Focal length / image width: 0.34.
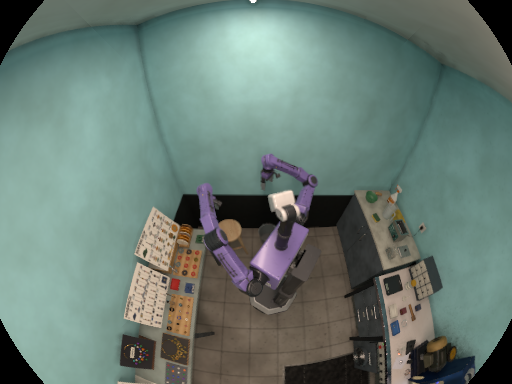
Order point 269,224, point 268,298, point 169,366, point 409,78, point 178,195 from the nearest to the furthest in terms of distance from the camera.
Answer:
1. point 169,366
2. point 409,78
3. point 268,298
4. point 178,195
5. point 269,224

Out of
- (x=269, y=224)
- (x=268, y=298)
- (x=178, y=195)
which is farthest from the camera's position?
(x=269, y=224)

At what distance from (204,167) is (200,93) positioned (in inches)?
28.51

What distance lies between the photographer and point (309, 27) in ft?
2.353

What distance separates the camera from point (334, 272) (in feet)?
6.198

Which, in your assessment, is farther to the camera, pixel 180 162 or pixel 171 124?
pixel 180 162

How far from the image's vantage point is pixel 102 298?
22.18 inches

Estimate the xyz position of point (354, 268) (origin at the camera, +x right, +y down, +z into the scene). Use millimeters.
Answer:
(1156, 898, 1653)

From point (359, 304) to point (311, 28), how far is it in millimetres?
2395

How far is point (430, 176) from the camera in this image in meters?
1.075

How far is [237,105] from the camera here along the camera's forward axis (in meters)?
1.174

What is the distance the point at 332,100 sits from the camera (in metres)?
1.102

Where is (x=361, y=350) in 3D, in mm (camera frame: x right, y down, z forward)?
(1080, 1623, 977)

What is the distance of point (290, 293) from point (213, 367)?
4.525 ft

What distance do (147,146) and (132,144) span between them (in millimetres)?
192

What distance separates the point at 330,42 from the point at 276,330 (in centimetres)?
262.6

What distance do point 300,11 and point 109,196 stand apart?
165.6 centimetres

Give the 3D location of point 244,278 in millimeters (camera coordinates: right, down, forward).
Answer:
(-51, 387, 703)

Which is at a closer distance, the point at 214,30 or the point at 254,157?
the point at 214,30

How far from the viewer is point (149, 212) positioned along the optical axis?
1.209 meters

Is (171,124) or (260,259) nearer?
(260,259)

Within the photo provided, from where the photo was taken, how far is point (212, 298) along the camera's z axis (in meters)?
1.702

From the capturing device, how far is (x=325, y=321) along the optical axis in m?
1.466
